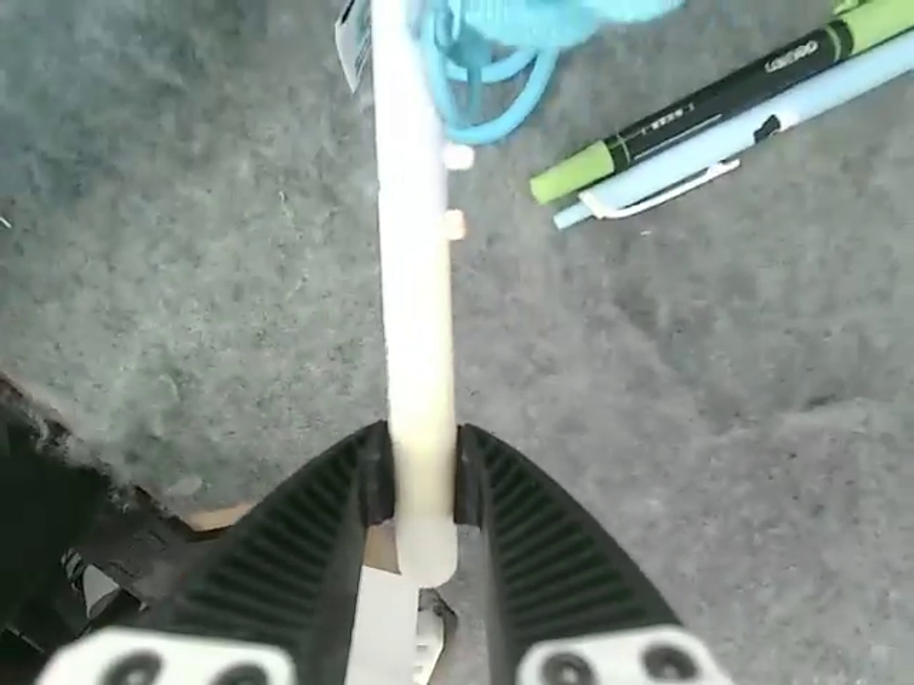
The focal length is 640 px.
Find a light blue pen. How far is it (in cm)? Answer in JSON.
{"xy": [700, 160], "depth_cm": 20.0}
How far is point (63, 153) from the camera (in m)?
0.201
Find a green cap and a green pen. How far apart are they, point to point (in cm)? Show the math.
Green cap: at (591, 164), depth ≈ 19.8 cm
Green pen: at (867, 24), depth ≈ 19.0 cm
Difference in the image plane ≈ 8.9 cm
Depth difference = 19.8 - 19.0 = 0.8 cm
Straight-line distance = √(difference in the image plane² + depth difference²) = √(8.9² + 0.8²) = 8.9 cm
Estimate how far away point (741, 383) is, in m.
0.235
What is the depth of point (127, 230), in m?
0.211
